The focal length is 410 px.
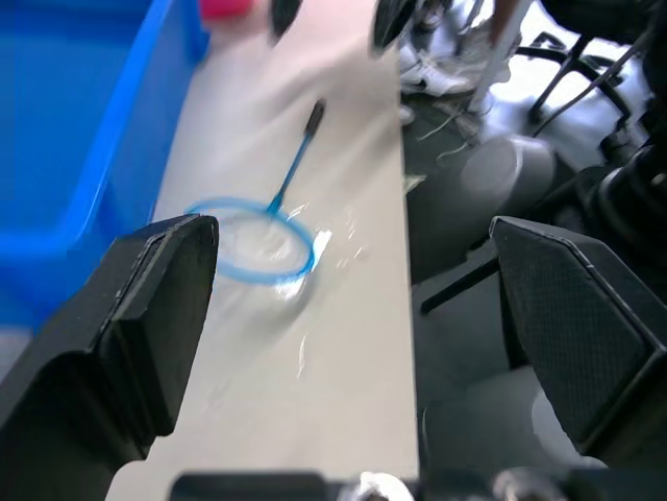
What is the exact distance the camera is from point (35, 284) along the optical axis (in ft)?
0.511

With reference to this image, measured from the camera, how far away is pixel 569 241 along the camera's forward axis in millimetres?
75

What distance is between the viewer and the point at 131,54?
19.4 centimetres

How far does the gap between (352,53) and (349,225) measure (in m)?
0.172

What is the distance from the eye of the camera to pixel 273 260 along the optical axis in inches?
8.85

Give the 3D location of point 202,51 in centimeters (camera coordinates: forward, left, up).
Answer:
(30.1, 9.4, 14.6)

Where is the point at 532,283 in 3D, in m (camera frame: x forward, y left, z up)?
(0.083, -0.041, -0.007)

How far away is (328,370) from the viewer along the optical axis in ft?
0.631

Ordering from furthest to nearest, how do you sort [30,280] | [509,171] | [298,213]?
[509,171] → [298,213] → [30,280]

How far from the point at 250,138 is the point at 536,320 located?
0.721 ft

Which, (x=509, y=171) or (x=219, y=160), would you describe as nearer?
(x=219, y=160)

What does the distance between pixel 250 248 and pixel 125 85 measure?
98 millimetres

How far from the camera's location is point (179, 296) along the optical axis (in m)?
0.072

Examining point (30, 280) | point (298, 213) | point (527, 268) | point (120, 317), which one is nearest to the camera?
point (120, 317)

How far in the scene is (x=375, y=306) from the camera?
8.46 inches

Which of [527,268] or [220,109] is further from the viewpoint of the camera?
[220,109]

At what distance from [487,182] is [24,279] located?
0.381m

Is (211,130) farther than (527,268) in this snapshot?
Yes

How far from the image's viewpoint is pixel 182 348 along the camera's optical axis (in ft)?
0.242

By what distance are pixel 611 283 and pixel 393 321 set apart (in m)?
0.153

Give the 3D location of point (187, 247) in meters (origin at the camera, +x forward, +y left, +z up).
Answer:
(0.075, 0.026, 0.000)

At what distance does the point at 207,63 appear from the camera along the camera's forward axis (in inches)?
11.99

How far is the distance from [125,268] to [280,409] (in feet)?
0.438
